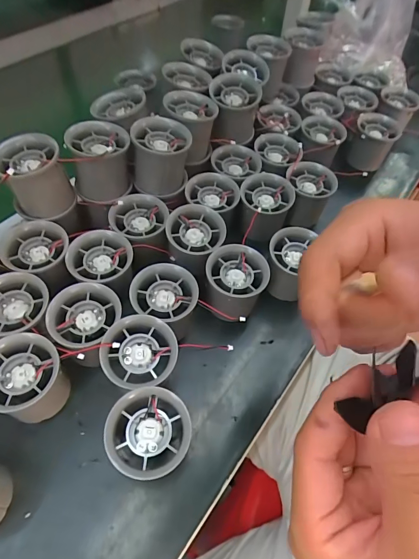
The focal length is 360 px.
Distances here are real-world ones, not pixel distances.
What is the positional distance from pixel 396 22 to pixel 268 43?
265 mm

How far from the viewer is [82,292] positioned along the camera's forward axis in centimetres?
29.4

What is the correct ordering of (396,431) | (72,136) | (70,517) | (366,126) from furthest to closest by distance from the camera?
(366,126) > (72,136) > (70,517) > (396,431)

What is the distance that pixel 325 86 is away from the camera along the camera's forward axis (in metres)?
0.516

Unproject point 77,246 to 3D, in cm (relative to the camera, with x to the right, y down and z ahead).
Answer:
(-11.7, -2.9, 31.5)

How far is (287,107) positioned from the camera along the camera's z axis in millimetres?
463

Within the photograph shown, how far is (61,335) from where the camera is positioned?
27.5 cm

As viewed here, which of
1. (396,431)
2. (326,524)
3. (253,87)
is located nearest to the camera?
(396,431)

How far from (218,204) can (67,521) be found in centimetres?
29.9

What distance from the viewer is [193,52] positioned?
0.433 metres

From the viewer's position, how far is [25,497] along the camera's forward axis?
255 millimetres

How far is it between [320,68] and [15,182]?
45.0 cm

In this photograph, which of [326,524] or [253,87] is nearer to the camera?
[326,524]

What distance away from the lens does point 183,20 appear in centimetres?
73.5

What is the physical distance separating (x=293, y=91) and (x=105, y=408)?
47.4 centimetres

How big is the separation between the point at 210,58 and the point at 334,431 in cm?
43.4

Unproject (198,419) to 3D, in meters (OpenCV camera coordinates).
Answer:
(-0.009, 0.119, 0.304)

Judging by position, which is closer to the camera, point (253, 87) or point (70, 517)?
point (70, 517)

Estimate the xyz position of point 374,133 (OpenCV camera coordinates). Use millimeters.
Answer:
(215, -190, 466)

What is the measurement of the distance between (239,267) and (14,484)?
244mm

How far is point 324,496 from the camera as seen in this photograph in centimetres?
14.3

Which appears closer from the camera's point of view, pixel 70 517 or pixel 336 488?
pixel 336 488

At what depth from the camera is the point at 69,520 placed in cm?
25.4
